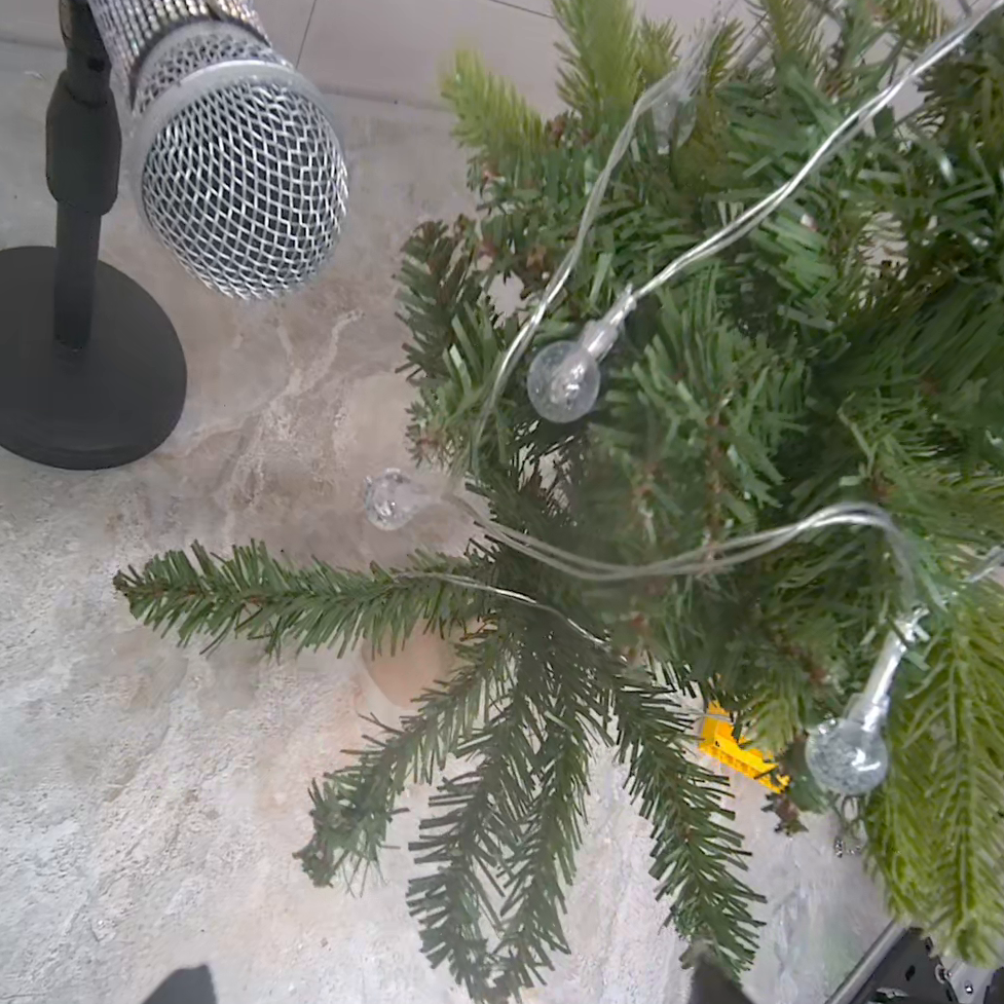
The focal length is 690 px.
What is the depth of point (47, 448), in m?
0.332
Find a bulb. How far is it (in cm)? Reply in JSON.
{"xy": [566, 375], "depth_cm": 16.2}
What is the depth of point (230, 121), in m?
0.150
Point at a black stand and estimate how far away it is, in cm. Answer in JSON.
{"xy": [60, 358], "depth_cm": 34.1}
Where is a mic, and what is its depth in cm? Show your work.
Position in the image: (230, 148)
Edges: (131, 134), (313, 85)
Size in the image = √((313 − 131)² + (134 − 85)²) = 188 px
True size ≈ 4.1 cm
Distance = focal length × true size ÷ size in the image = 690 × 4.1 ÷ 188 = 15.0 cm
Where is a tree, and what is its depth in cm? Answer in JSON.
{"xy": [902, 354], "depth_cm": 15.9}
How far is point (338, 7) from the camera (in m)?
0.486
